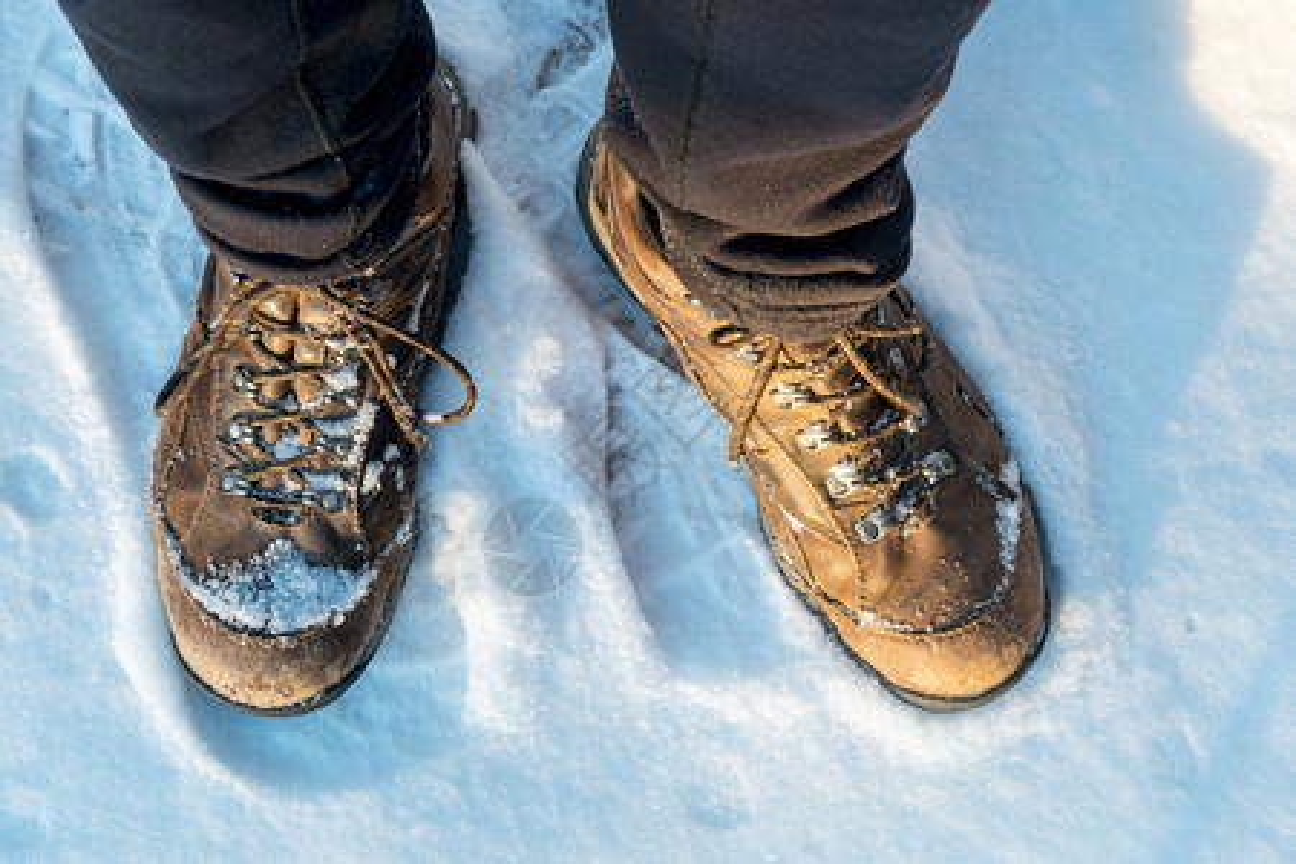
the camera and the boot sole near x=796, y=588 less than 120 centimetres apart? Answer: Yes.
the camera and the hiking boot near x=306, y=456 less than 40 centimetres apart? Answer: No.
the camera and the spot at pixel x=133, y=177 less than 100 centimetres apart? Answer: Yes.
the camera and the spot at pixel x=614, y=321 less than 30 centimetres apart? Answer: No.
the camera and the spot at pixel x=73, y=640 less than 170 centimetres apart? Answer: Yes.
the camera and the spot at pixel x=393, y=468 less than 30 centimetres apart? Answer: No.
